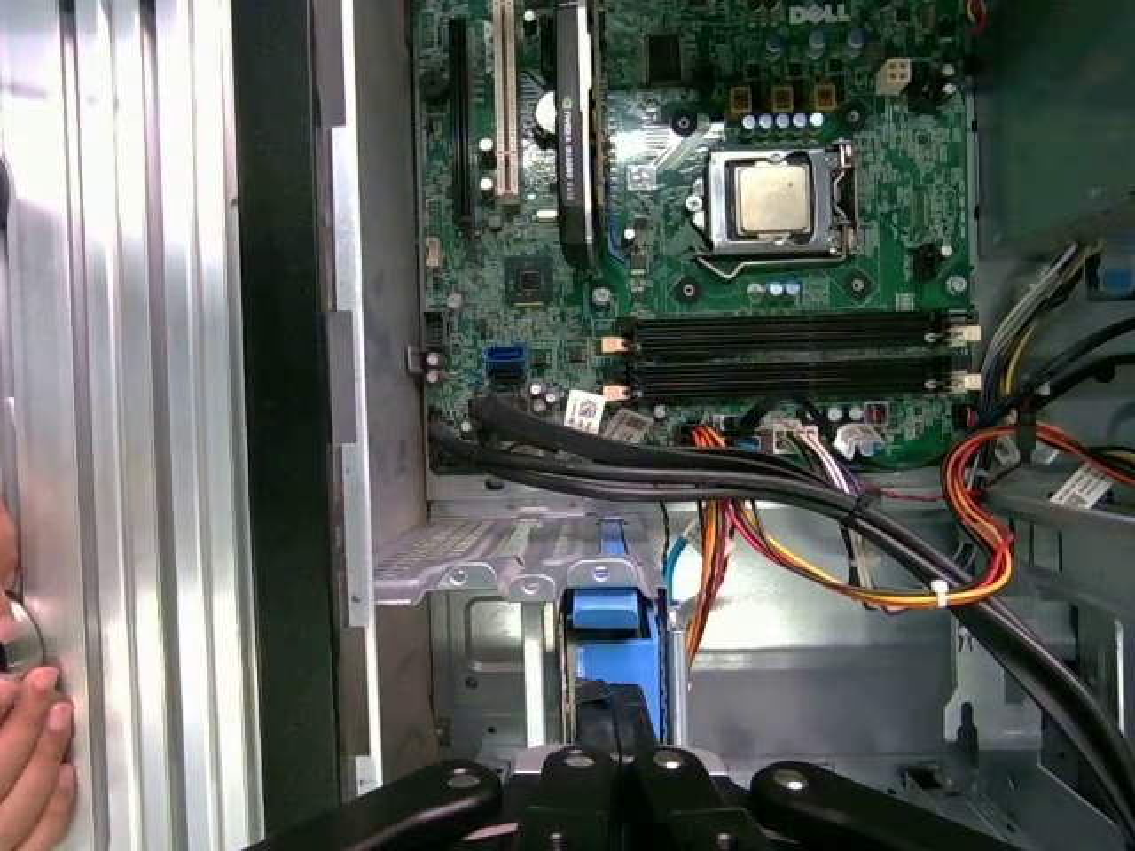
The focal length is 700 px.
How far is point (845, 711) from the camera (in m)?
0.33
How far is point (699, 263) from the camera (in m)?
0.31
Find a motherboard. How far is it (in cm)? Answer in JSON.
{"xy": [534, 286], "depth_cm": 31.3}
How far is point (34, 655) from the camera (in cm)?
34.5
